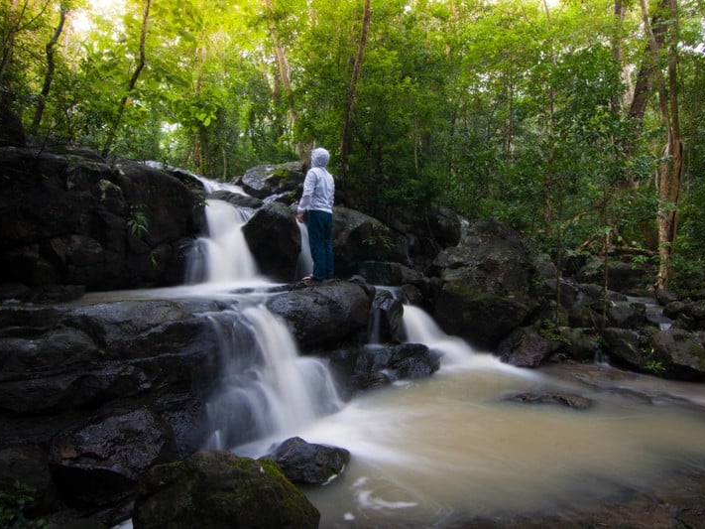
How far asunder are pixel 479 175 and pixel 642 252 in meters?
6.35

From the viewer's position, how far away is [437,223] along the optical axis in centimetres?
1295

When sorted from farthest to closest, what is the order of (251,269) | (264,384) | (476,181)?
(476,181) > (251,269) > (264,384)

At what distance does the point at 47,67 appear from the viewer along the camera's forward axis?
6.48 m

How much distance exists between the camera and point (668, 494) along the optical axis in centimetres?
351

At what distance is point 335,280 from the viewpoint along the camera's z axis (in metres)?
7.50

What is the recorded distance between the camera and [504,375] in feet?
23.7

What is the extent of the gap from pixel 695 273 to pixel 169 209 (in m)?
11.8

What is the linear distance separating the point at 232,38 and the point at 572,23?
1286 cm

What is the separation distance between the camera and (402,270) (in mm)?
10013

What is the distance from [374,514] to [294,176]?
11317 millimetres

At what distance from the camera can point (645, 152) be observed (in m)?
7.83

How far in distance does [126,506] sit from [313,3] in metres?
11.5

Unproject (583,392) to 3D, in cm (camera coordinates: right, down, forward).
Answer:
(345, 190, 627)

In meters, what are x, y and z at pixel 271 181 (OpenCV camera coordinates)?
(-2.55, -2.62, 13.58)

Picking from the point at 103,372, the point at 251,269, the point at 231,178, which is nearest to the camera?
the point at 103,372

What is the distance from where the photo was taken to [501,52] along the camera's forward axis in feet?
35.1

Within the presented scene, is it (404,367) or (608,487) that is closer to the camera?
(608,487)

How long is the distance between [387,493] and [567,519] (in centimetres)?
142

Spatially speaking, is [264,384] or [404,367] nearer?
[264,384]

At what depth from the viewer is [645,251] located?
13.2 meters

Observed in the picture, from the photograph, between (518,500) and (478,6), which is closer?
(518,500)

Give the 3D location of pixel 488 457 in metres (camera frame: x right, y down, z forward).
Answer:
(1.39, 1.96, 4.31)
